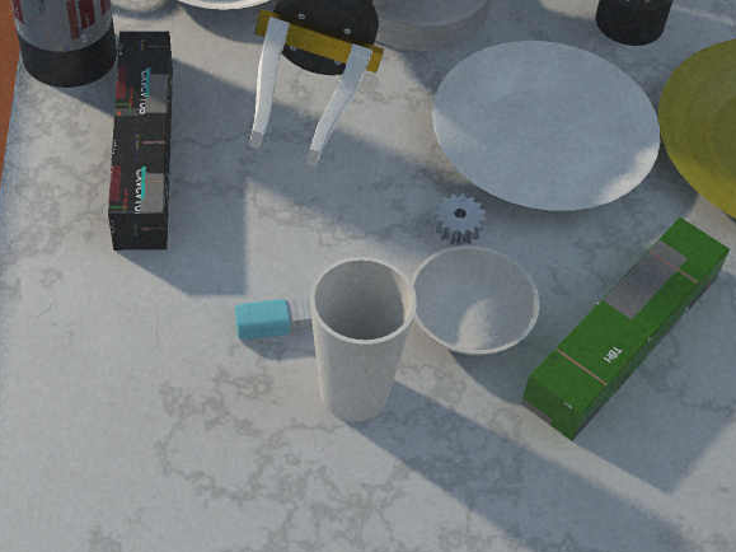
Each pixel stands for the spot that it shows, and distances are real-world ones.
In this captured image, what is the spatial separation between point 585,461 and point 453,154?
267mm

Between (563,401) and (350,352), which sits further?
(563,401)

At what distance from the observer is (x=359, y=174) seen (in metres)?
1.047

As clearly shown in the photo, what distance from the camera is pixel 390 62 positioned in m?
1.121

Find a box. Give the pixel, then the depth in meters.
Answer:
(623, 328), 0.929 meters

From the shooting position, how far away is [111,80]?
1.090m

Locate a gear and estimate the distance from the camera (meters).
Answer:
(459, 219), 1.007 meters

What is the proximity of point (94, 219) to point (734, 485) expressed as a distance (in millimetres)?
495

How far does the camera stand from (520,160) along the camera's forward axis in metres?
1.060

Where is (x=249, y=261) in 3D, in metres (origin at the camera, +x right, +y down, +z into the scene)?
(-0.087, -0.011, 0.991)

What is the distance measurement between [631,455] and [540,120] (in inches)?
11.99

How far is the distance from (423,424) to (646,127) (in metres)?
0.322

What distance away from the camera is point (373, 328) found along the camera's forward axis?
2.975ft

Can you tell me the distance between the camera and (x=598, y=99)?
1.098 m

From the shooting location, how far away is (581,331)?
926mm

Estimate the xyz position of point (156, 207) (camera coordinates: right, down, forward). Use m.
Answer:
(-0.150, -0.048, 0.959)

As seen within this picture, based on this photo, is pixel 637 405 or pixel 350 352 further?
pixel 637 405

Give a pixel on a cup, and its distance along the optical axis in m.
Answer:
(360, 313), 0.898 m

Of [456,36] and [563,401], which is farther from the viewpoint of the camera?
[456,36]

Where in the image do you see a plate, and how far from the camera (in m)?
(545,125), 1.084 m

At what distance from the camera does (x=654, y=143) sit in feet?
3.468
